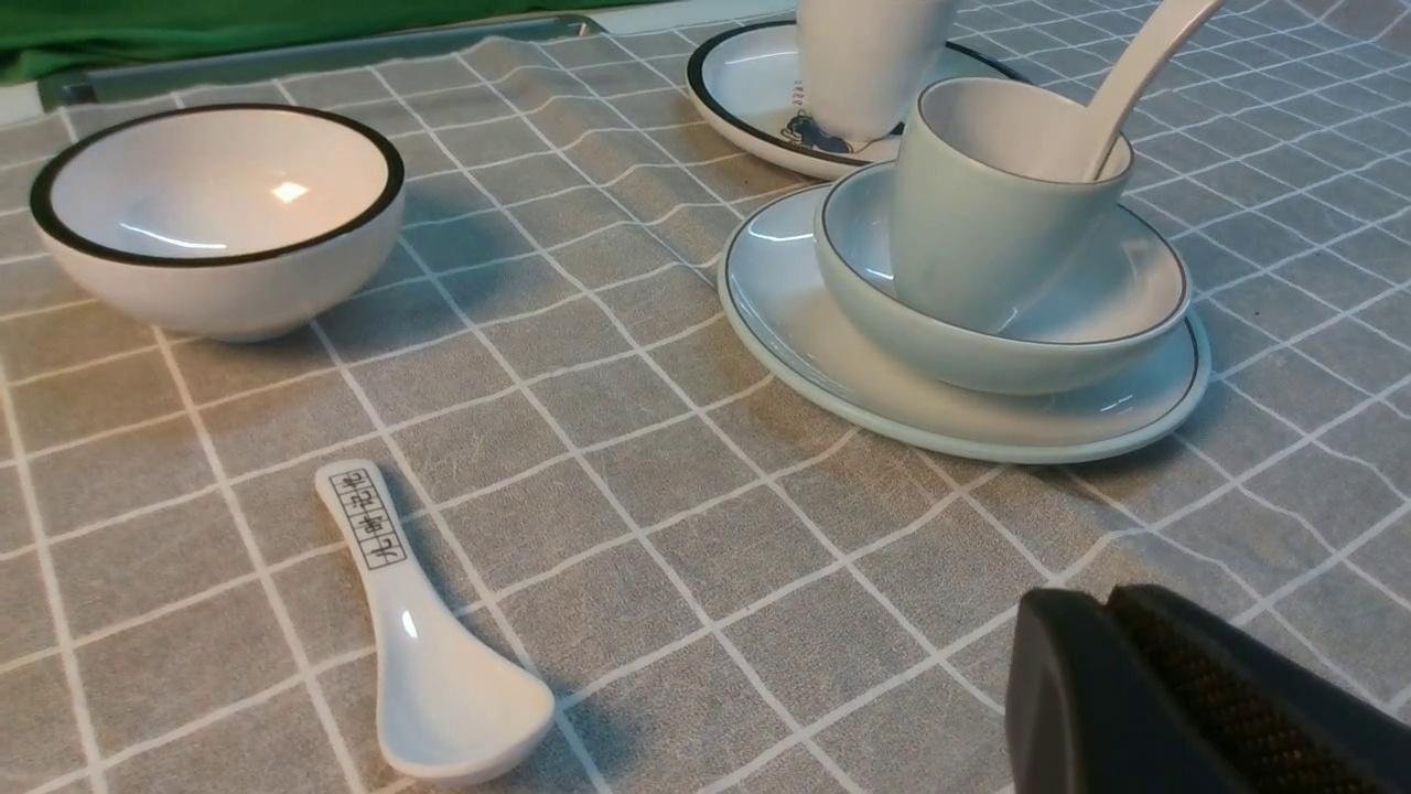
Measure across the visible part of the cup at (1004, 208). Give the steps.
Physical size ~ 6.6 cm
Edge pixels: (897, 172), (1092, 238)
Size in the image = sqrt((1092 - 897)**2 + (238 - 172)**2) = 206 px
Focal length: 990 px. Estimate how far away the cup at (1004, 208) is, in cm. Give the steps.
Distance from the camera = focal length * physical size / size in the image = 990 * 6.6 / 206 = 31.7 cm
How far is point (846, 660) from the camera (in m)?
0.273
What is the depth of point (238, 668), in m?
0.255
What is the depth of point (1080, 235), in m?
0.320
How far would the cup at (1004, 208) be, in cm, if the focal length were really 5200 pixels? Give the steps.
Distance from the camera = focal length * physical size / size in the image = 5200 * 6.6 / 206 = 166.6 cm
